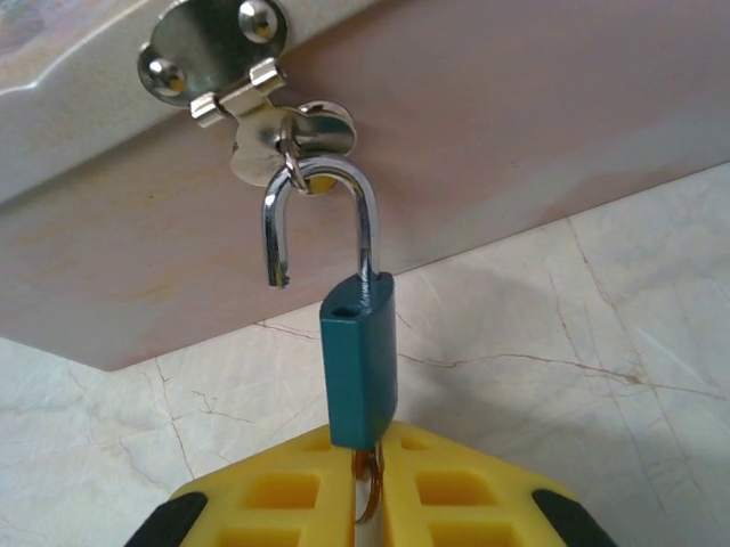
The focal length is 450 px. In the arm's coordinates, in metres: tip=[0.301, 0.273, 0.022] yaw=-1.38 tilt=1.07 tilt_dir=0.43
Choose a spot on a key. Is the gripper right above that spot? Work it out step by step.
Key: pixel (366, 488)
Spot straight below the gripper: (366, 443)
Offset right in the image ≈ -0.001 m
Offset up in the image ≈ -0.008 m
Image right, in the arm's axes = (cos(yaw), sin(yaw)) = (cos(-1.38), sin(-1.38)) = (0.190, -0.982)
Image up, in the arm's axes = (-sin(yaw), cos(yaw)) = (0.982, 0.190)
Move = offset right × image right + offset up × image up = -0.001 × (0.190, -0.982) + (-0.008) × (0.982, 0.190) = (-0.008, -0.001) m
Goal = tip + move = (0.301, 0.273) + (-0.008, -0.001) = (0.293, 0.272) m
Distance to move = √((-0.008)² + (-0.001)²) = 0.008 m
Lined up (within 0.02 m)? 0.008 < 0.02, so yes
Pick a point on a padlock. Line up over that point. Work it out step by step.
Padlock: pixel (359, 365)
Spot straight below the gripper: (366, 443)
Offset right in the image ≈ 0.011 m
Offset up in the image ≈ 0.007 m
Image right, in the arm's axes = (cos(yaw), sin(yaw)) = (cos(-1.38), sin(-1.38)) = (0.190, -0.982)
Image up, in the arm's axes = (-sin(yaw), cos(yaw)) = (0.982, 0.190)
Move = offset right × image right + offset up × image up = 0.011 × (0.190, -0.982) + 0.007 × (0.982, 0.190) = (0.009, -0.009) m
Goal = tip + move = (0.301, 0.273) + (0.009, -0.009) = (0.310, 0.264) m
Distance to move = √(0.009² + (-0.009)²) = 0.013 m
Lined up already (within 0.02 m)? 0.013 < 0.02, so yes
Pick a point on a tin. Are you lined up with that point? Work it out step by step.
Tin: pixel (513, 148)
Spot straight below the gripper: (366, 443)
Offset right in the image ≈ 0.042 m
Offset up in the image ≈ 0.049 m
Image right, in the arm's axes = (cos(yaw), sin(yaw)) = (cos(-1.38), sin(-1.38)) = (0.190, -0.982)
Image up, in the arm's axes = (-sin(yaw), cos(yaw)) = (0.982, 0.190)
Move = offset right × image right + offset up × image up = 0.042 × (0.190, -0.982) + 0.049 × (0.982, 0.190) = (0.056, -0.032) m
Goal = tip + move = (0.301, 0.273) + (0.056, -0.032) = (0.357, 0.241) m
Distance to move = √(0.056² + (-0.032)²) = 0.064 m
Lined up (within 0.02 m)? 0.064 ≥ 0.02, so no
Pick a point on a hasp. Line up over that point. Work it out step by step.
Hasp: pixel (217, 57)
Spot straight below the gripper: (366, 443)
Offset right in the image ≈ 0.006 m (measured in the arm's xy plane; from this camera angle, the point appears left of the landing spot)
Offset up in the image ≈ 0.038 m
Image right, in the arm's axes = (cos(yaw), sin(yaw)) = (cos(-1.38), sin(-1.38)) = (0.190, -0.982)
Image up, in the arm's axes = (-sin(yaw), cos(yaw)) = (0.982, 0.190)
Move = offset right × image right + offset up × image up = 0.006 × (0.190, -0.982) + 0.038 × (0.982, 0.190) = (0.038, 0.001) m
Goal = tip + move = (0.301, 0.273) + (0.038, 0.001) = (0.339, 0.274) m
Distance to move = √(0.038² + 0.001²) = 0.038 m
Lined up already (within 0.02 m)? 0.038 ≥ 0.02, so no
